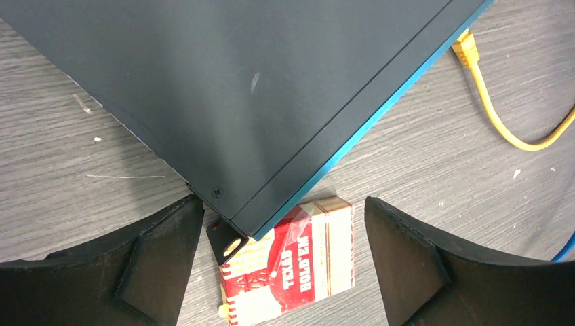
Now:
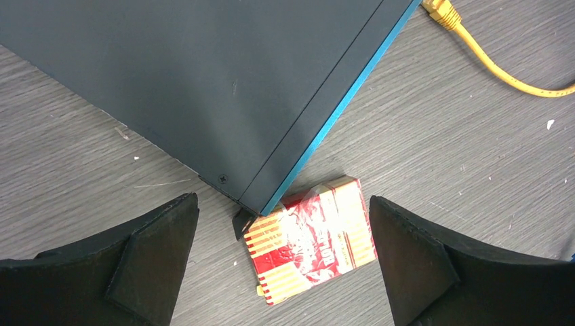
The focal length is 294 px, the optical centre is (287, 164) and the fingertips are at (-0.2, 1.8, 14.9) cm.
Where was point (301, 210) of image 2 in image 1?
[289, 232]
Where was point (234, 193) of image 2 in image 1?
[227, 211]
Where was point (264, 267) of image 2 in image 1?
[236, 291]
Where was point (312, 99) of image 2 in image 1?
[337, 115]
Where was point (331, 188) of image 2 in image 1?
[324, 211]
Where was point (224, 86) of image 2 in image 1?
[242, 79]
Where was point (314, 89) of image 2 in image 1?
[341, 104]
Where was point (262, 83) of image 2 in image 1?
[286, 85]
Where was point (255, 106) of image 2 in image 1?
[273, 111]
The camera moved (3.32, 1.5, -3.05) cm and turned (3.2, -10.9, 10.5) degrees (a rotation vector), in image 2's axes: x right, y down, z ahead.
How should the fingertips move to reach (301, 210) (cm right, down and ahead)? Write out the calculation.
Match in image 1: (289, 232)
Lens distortion: small
Without the rotation = (289, 232) rotated by (-3.2, 10.9, -10.5) degrees = (360, 245)
Disparity in x = 360 − 301 = 59 px
Pixels from centre = 360 − 287 = 73 px
Depth = (focal length × move right − pixels from centre × move ahead) ÷ disparity = (294 × 3.32 − 73 × (-3.05)) ÷ 59 = (976.08 − (-222.65)) ÷ 59 = 1198.73 ÷ 59 = 20.3 cm
Right of the camera = (x − centre x) × depth ÷ focal length = (301 − 287) × 20.3 ÷ 294 = 1.0 cm
Down from the camera = (y − centre y) × depth ÷ focal length = (210 − 164) × 20.3 ÷ 294 = 3.2 cm
Offset = (right, down, depth) − fingertips = (1.0, 3.2, 20.3) − (-0.2, 1.8, 14.9) = (1.2, 1.4, 5.4) cm
Between the fingers? no
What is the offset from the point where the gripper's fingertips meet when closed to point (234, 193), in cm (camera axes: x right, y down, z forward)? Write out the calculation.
Match in image 1: (227, 211)
Lens distortion: small
Without the rotation = (227, 211) rotated by (-3.2, 10.9, -10.5) degrees = (294, 232)
Disparity in x = 294 − 234 = 60 px
Pixels from centre = 294 − 287 = 7 px
Depth = (focal length × move right − pixels from centre × move ahead) ÷ disparity = (294 × 3.32 − 7 × (-3.05)) ÷ 60 = (976.08 − (-21.35)) ÷ 60 = 997.43 ÷ 60 = 16.6 cm
Right of the camera = (x − centre x) × depth ÷ focal length = (234 − 287) × 16.6 ÷ 294 = -3.0 cm
Down from the camera = (y − centre y) × depth ÷ focal length = (193 − 164) × 16.6 ÷ 294 = 1.6 cm
Offset = (right, down, depth) − fingertips = (-3.0, 1.6, 16.6) − (-0.2, 1.8, 14.9) = (-2.8, -0.2, 1.7) cm
Between the fingers? maybe
